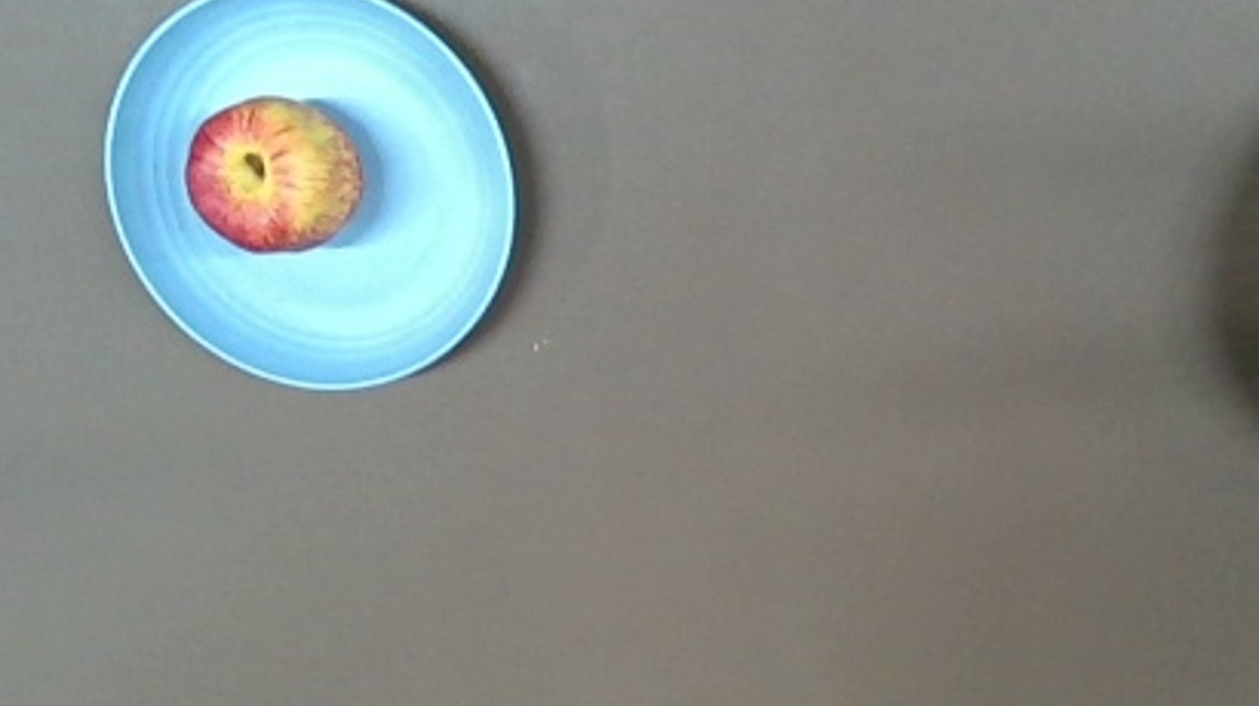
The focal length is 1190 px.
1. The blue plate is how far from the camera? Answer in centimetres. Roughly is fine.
60
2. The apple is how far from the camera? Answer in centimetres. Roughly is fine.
53
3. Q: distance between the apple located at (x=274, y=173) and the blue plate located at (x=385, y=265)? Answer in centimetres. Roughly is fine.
8
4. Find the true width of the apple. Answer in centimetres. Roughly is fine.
8
